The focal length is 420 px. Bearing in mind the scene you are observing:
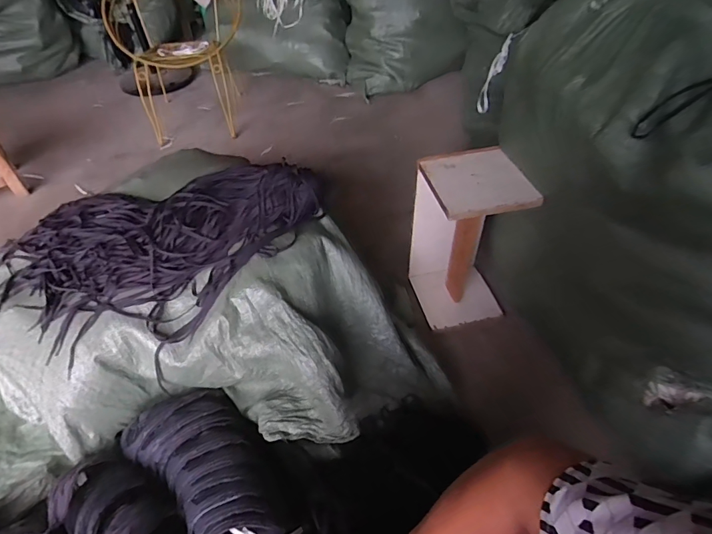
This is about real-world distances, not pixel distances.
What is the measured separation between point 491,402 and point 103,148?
197.9 centimetres

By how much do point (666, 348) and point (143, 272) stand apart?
0.983 m

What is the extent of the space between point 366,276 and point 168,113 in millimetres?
1585

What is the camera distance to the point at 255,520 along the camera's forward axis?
67.8cm

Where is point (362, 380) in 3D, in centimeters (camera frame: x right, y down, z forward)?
(1.6, 27.1, 100.2)

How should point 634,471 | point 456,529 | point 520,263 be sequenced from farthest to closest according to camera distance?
point 520,263
point 634,471
point 456,529

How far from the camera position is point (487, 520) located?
0.355 meters

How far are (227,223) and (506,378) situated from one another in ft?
2.474

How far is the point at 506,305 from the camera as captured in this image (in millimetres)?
1240

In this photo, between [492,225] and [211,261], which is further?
[492,225]

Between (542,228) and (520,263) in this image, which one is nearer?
(542,228)

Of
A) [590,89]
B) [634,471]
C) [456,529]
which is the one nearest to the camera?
[456,529]

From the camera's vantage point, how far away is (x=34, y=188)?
1.717 meters

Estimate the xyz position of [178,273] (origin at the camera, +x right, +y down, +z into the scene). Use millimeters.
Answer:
(-352, 13, 833)

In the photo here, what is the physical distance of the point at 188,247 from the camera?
839 millimetres

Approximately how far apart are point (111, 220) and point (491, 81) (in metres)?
1.152

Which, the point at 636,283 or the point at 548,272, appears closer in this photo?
the point at 636,283

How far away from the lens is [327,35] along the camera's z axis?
89.68 inches

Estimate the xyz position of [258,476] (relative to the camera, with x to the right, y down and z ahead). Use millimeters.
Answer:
(-175, 378, 756)

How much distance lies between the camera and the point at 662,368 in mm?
776

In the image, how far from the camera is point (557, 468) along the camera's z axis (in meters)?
0.337

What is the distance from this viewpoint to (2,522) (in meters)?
0.782

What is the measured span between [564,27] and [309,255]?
613mm
